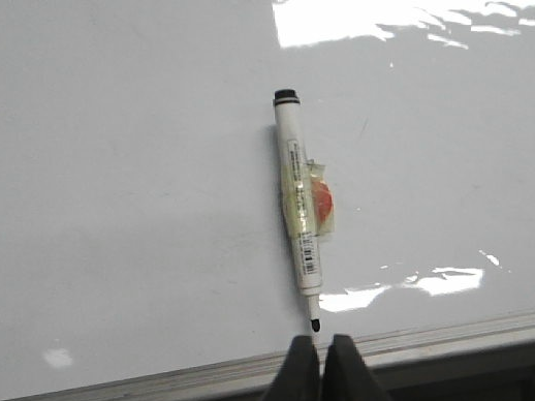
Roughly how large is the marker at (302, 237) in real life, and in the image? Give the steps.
True size ≈ 13.6 cm
Edges: (282, 90), (315, 331)
Size in the image = sqrt((315 - 282)^2 + (331 - 90)^2) = 243 px
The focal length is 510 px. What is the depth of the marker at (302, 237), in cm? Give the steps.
Distance = focal length * true size / size in the image = 510 * 13.6 / 243 = 28.5 cm
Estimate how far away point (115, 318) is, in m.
0.29
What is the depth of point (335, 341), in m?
0.11
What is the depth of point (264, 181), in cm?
30.7
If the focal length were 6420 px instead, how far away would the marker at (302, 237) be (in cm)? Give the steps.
Distance = focal length * true size / size in the image = 6420 * 13.6 / 243 = 359.3 cm
